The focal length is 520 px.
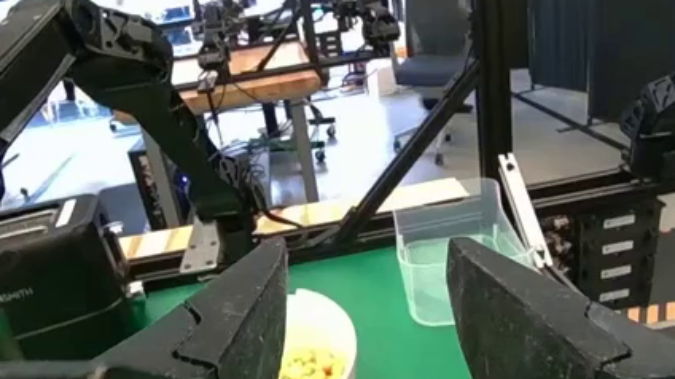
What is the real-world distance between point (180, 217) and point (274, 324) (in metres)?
2.260

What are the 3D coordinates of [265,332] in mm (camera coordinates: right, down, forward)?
(-12, 23, 82)

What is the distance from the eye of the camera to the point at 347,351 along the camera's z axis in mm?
426

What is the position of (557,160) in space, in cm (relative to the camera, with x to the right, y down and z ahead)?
(126.3, -17.1, 299.4)

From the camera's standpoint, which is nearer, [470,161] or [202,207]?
[202,207]

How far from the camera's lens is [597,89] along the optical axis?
11.282ft

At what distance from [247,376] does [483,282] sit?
4.2 centimetres

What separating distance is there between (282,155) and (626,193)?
269.8 cm

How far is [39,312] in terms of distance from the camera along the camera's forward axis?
534 millimetres

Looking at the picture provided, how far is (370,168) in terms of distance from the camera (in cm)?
322.6

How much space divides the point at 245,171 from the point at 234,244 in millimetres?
109

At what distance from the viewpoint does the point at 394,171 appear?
0.689 m

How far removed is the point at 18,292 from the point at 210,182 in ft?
0.768

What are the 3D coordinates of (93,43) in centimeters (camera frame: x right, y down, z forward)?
(-18.0, -10.7, 36.9)

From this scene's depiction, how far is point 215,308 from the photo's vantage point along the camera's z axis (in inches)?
2.87

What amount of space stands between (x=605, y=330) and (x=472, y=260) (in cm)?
2.9

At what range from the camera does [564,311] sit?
0.240 ft

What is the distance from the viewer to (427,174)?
3.014 metres

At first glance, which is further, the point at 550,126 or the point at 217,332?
the point at 550,126

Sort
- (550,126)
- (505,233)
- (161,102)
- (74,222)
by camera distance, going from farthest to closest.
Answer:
(550,126)
(505,233)
(74,222)
(161,102)

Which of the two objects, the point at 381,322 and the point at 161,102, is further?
the point at 381,322

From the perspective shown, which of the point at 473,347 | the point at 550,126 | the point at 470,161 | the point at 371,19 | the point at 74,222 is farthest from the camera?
the point at 550,126

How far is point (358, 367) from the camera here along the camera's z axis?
1.694 ft
